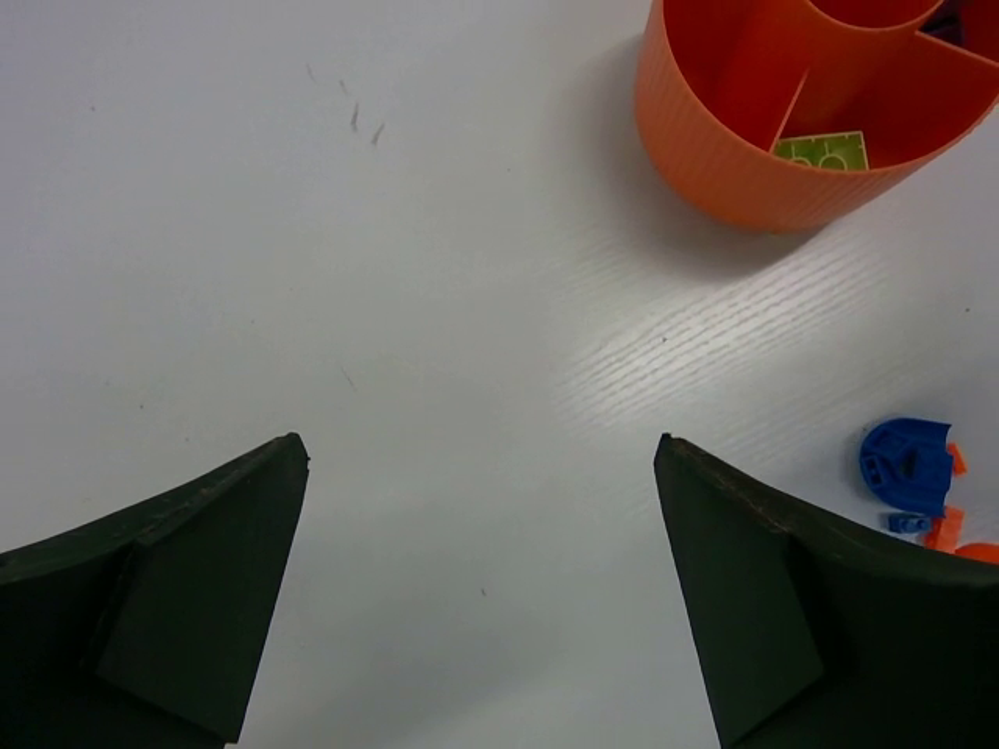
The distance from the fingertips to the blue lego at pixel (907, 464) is 0.264 m.
